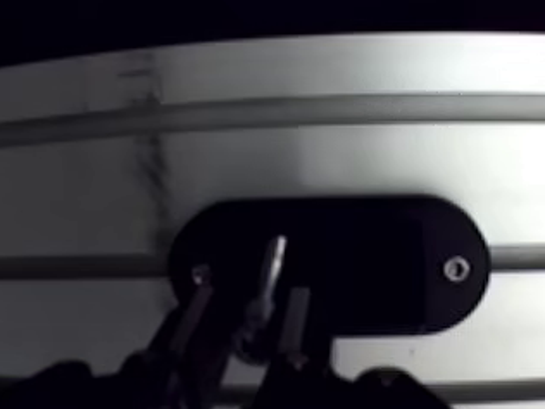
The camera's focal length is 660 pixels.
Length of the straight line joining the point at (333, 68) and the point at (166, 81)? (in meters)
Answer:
Roughly 0.055 meters.
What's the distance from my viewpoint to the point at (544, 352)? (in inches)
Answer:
Somewhere near 8.4 inches.
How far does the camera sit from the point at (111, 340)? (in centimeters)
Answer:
The depth is 23.8 centimeters.
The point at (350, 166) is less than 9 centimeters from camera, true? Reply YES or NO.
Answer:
NO.
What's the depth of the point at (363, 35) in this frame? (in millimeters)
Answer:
Approximately 201 millimeters.
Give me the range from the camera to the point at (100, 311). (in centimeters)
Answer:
I'd say 23.6 centimeters.
